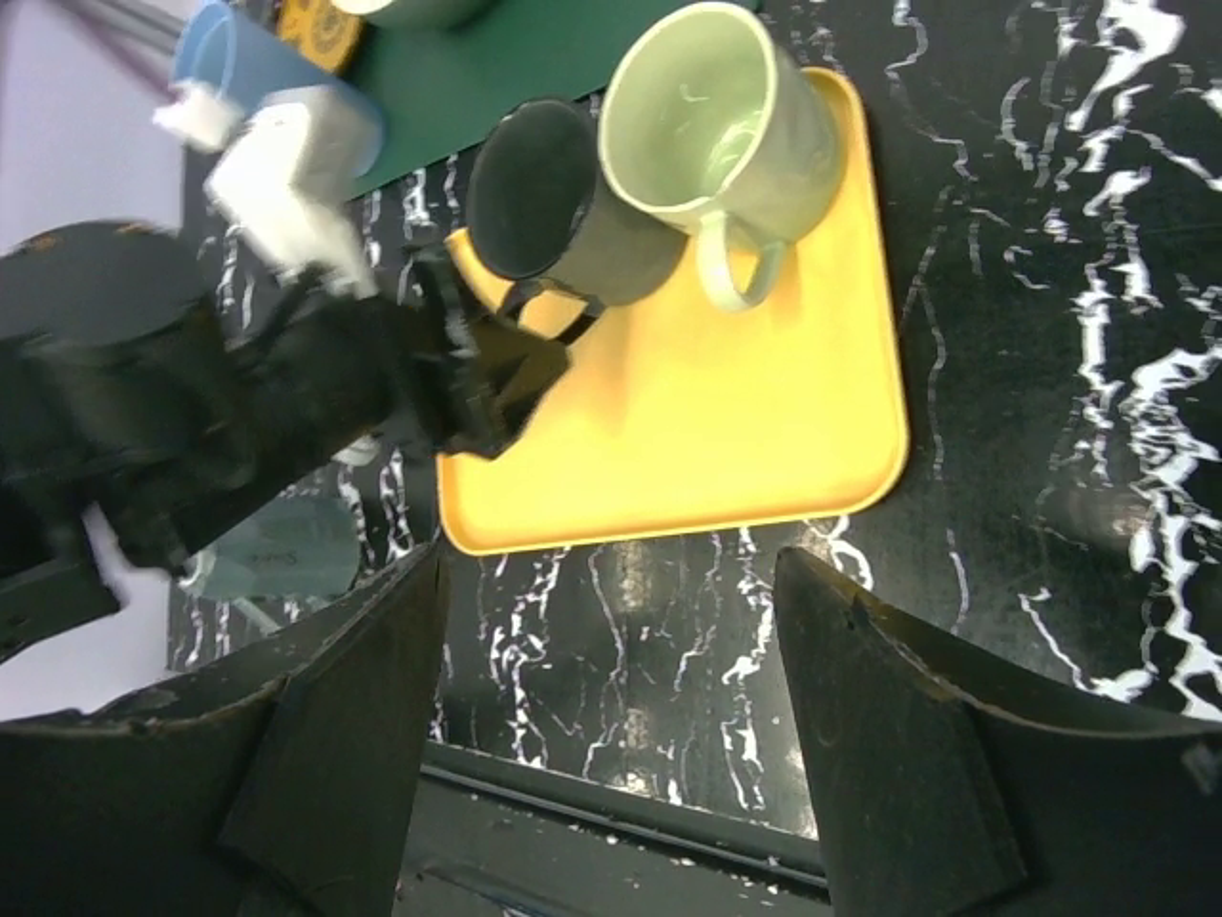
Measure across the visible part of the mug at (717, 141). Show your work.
Real size ≈ 11.4 cm
Endpoints: (634, 47), (801, 236)
Size in pixels = √((801 - 634)² + (236 - 47)²) = 252 px
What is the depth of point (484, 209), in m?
0.39
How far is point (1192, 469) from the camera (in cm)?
27.7
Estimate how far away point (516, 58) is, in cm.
50.1
